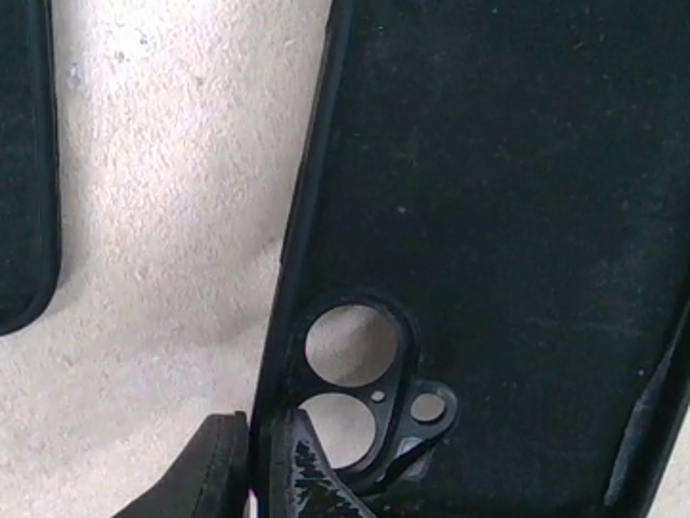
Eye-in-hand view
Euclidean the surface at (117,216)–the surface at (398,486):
73 mm.
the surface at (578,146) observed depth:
143 mm.
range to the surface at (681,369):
154 mm.
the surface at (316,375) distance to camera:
148 mm.
